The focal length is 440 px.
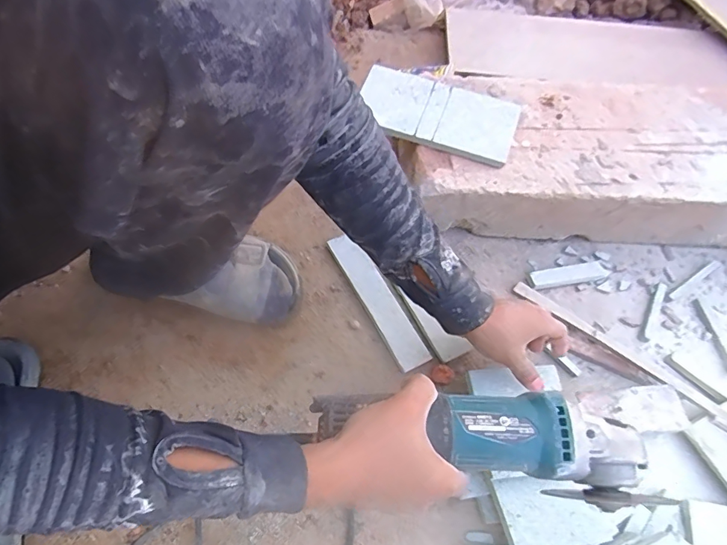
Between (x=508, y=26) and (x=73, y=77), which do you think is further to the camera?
(x=508, y=26)

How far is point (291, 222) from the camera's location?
2.041 ft

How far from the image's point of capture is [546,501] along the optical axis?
1.493 ft

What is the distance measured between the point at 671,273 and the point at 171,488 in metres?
0.702

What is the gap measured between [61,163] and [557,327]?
46.0cm

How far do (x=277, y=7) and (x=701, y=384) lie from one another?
65.5 centimetres

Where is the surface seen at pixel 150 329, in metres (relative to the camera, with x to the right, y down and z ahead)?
(-0.267, 0.072, 0.508)

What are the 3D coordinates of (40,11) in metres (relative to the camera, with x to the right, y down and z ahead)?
(-0.102, -0.081, 0.132)

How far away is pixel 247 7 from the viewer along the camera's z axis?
5.79 inches

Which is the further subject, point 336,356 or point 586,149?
point 586,149

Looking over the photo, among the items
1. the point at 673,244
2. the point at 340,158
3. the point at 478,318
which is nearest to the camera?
the point at 340,158

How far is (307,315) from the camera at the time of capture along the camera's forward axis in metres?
0.552

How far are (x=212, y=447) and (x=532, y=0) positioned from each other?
3.226 feet

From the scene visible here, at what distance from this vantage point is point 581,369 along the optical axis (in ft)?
1.900

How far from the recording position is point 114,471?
21.6 centimetres

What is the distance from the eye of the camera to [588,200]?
586 millimetres

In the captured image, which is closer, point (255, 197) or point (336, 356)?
point (255, 197)

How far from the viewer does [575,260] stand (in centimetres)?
65.5

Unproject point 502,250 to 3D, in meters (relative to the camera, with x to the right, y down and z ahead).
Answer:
(0.189, -0.027, 0.652)

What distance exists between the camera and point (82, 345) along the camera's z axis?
0.479 meters

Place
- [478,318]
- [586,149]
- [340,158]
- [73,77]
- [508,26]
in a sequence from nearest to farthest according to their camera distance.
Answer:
[73,77], [340,158], [478,318], [586,149], [508,26]

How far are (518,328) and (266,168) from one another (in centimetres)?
33.8

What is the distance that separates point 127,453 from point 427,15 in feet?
2.837
